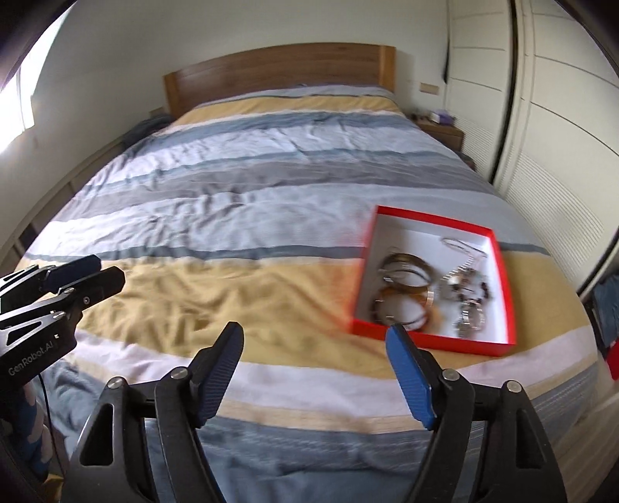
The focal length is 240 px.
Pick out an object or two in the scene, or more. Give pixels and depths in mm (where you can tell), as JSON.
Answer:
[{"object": "red box", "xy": [433, 337], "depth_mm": 219}, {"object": "bed", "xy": [240, 181], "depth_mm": 530}, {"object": "necklaces", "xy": [466, 286]}, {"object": "bangles", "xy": [404, 284]}]

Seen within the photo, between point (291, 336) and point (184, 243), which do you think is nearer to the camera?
point (291, 336)

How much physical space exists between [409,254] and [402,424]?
0.226 m

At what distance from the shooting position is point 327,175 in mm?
515

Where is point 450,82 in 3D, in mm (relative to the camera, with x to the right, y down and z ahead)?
(1118, -1493, 1304)

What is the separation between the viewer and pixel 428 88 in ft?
4.682

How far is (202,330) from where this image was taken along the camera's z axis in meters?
0.264

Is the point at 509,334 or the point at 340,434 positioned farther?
the point at 509,334

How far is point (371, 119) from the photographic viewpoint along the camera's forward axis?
1.002 m

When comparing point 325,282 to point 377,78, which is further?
point 377,78

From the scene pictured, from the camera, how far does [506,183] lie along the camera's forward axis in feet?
3.337

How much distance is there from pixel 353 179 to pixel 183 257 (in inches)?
14.77

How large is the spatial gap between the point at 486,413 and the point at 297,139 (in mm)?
862

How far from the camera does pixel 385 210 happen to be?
0.363 m

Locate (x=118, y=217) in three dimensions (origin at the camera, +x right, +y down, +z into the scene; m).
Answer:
(-0.533, -0.126, 0.476)

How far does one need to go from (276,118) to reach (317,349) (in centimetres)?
113.8

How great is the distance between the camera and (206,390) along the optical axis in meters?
0.065

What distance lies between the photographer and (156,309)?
0.278 m
